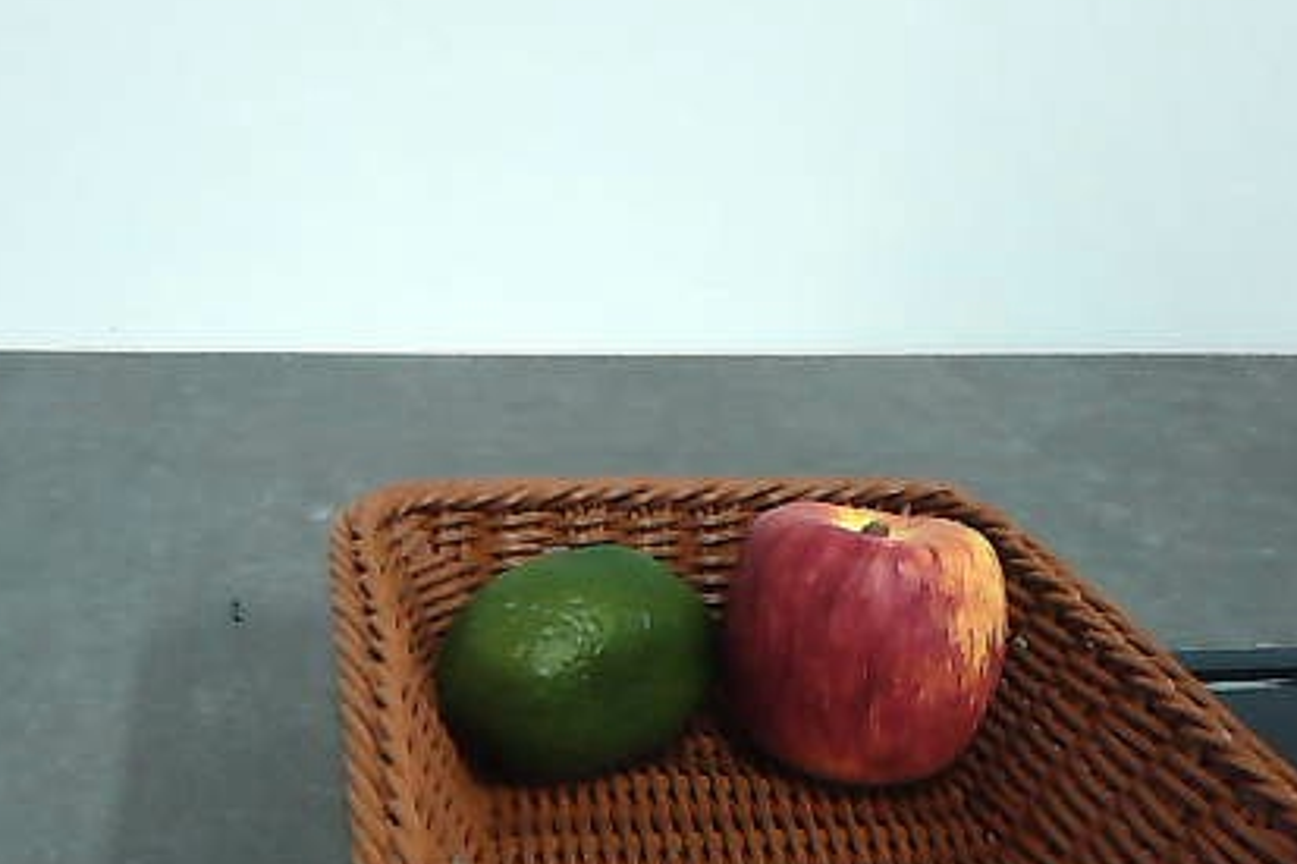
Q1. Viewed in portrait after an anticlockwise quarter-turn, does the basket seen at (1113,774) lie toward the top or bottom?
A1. top

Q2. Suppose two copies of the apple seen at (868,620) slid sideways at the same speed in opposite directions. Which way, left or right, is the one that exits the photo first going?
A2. right

